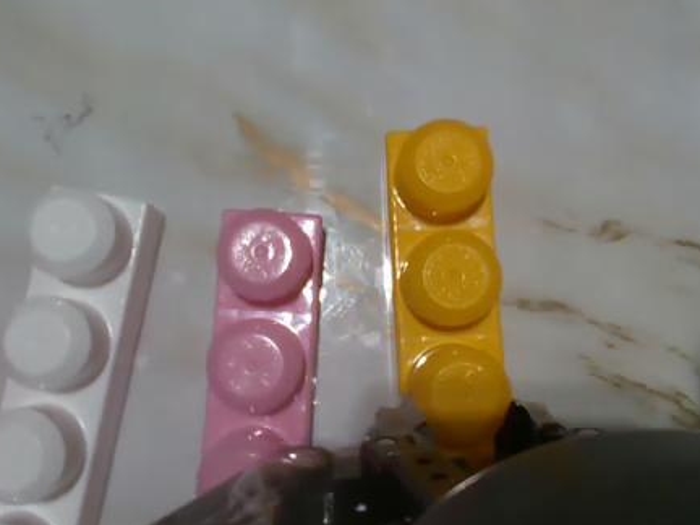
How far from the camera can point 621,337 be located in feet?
0.792

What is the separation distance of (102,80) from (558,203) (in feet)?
0.525

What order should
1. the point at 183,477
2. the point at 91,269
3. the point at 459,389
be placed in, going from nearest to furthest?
the point at 459,389, the point at 91,269, the point at 183,477

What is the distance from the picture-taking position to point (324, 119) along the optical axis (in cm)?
24.9

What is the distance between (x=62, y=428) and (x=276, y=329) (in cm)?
6.6

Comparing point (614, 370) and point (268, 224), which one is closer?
point (268, 224)

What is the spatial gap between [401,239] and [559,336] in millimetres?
71

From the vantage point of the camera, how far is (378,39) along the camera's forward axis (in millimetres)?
252

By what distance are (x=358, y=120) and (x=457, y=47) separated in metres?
0.042

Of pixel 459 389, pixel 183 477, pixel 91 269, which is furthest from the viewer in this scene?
pixel 183 477

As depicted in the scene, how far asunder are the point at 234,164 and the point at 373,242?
2.13 inches

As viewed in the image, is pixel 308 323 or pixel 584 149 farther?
pixel 584 149

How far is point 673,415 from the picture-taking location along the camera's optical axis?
0.239 m

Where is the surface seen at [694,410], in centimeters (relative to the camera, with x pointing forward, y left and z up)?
(23.9, -11.0, -4.8)

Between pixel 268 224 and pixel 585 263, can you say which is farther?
pixel 585 263

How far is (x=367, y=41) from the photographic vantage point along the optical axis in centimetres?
25.2

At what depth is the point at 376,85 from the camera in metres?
0.250

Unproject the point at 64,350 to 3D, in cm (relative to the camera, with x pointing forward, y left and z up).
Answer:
(20.1, 7.9, -2.4)

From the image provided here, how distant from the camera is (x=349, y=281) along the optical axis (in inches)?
9.56

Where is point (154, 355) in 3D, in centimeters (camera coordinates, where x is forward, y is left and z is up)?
(24.0, 6.4, -3.1)

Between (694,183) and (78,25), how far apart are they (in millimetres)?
216

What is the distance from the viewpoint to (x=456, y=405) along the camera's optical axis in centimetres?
18.7

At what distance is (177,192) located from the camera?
0.807 ft
